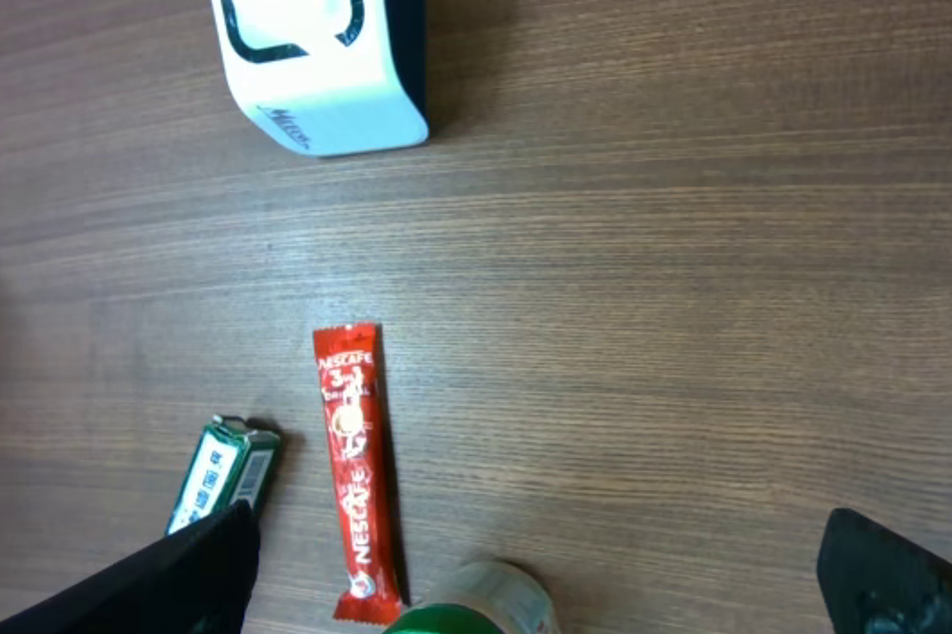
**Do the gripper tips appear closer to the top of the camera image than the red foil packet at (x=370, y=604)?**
yes

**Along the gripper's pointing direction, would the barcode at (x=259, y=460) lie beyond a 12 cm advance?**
yes

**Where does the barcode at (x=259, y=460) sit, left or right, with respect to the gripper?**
left

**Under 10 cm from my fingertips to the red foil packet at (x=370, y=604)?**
no

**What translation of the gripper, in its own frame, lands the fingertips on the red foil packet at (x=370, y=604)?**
8.6 cm left, 18.3 cm down, 13.7 cm forward

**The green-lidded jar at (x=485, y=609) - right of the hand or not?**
no

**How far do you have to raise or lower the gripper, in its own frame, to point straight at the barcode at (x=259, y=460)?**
12.5 cm down

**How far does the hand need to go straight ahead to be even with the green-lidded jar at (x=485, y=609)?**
roughly 9.1 cm

